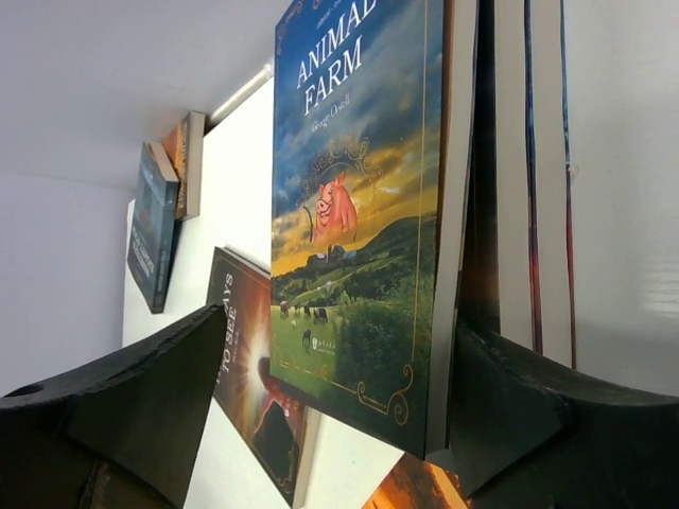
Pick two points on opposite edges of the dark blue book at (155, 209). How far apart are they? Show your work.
True size ≈ 22.3 cm
Endpoints: (144, 298), (163, 148)
Size in pixels = √((163 − 144)² + (298 − 148)²) = 151 px
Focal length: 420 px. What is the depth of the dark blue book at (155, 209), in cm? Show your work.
Depth = focal length × true size ÷ size in pixels = 420 × 22.3 ÷ 151 = 62.0 cm
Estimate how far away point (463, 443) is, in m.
0.109
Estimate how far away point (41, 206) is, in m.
0.795
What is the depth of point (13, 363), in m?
0.758
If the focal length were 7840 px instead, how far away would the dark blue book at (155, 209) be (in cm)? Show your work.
Depth = focal length × true size ÷ size in pixels = 7840 × 22.3 ÷ 151 = 1157.8 cm
